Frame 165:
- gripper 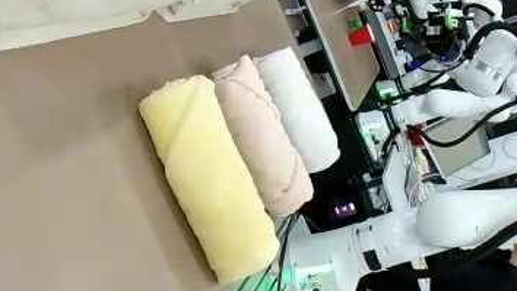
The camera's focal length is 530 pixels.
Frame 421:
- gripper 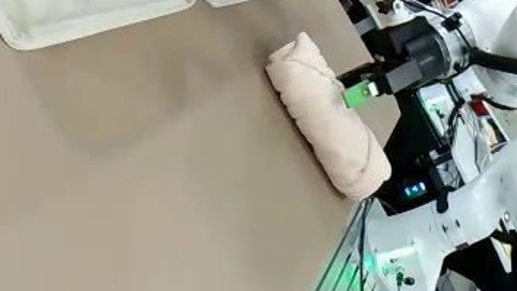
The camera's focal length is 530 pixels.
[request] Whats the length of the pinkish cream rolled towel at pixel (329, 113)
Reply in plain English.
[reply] I'd say 21.3 cm.
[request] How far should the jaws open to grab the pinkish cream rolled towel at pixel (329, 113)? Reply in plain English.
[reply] It's about 6.6 cm across.
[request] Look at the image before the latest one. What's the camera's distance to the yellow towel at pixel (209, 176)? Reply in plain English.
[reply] I'd say 52.0 cm.
